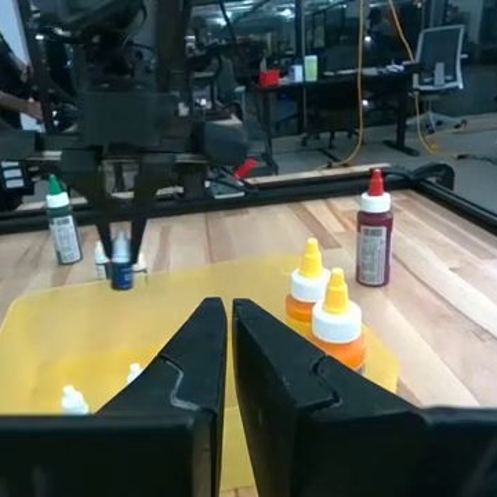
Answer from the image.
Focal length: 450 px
Which border of the frame, left or right, lies furthest from the maroon bottle @ (x=373, y=231)?
left
If this photo were flipped top to bottom, which half would the maroon bottle @ (x=373, y=231) appear in, left or right?
right
